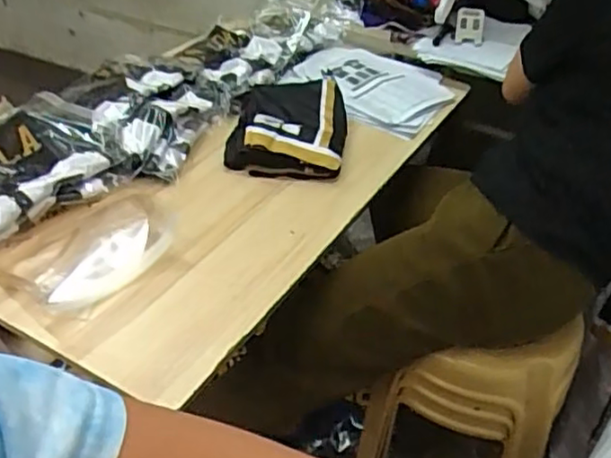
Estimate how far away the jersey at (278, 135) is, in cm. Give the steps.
Edge pixels: (226, 141), (346, 141)
Real size ≈ 21.9 cm
Size in pixels = 346 - 226 = 120 px
Focal length ≈ 640 px
Depth = focal length · real size / size in pixels = 640 · 21.9 / 120 = 116.8 cm
